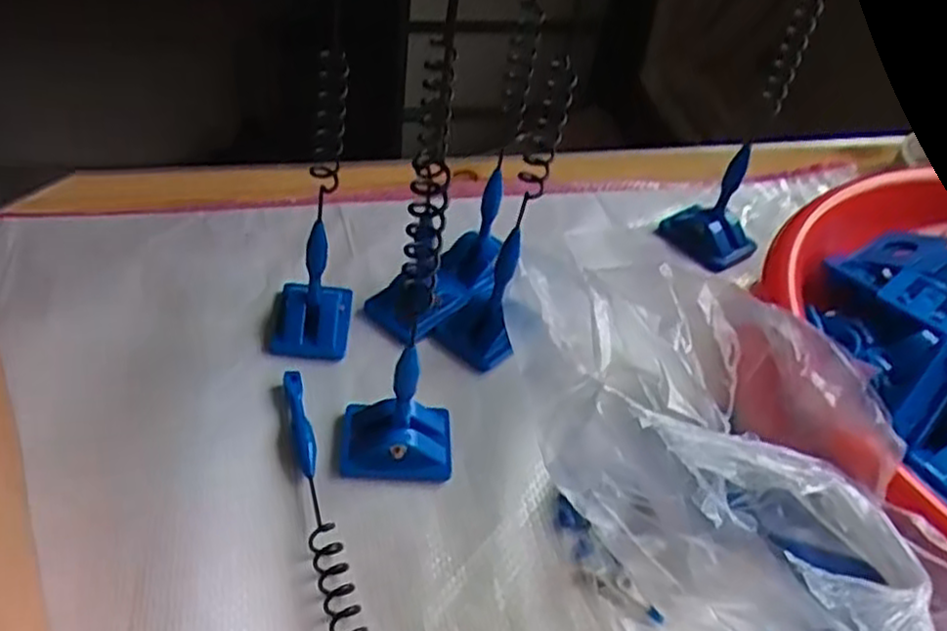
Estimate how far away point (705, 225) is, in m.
0.390
